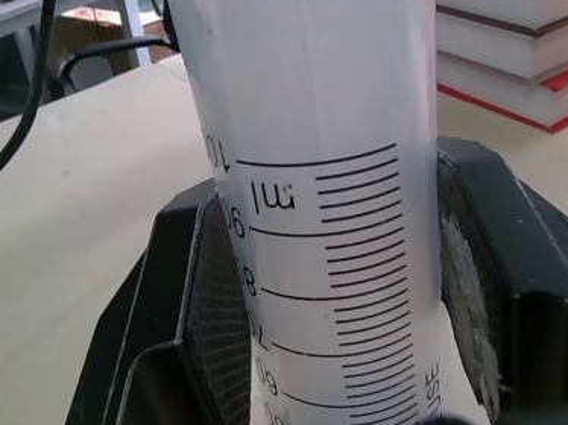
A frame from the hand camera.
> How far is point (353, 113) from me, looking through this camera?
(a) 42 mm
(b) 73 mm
b
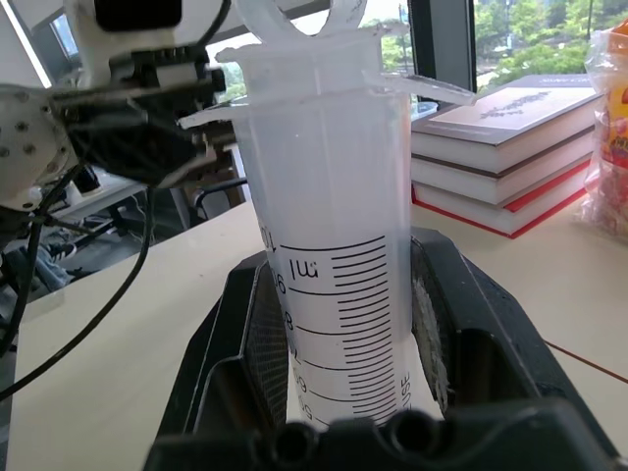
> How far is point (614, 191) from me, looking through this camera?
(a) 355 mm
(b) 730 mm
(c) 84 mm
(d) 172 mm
a
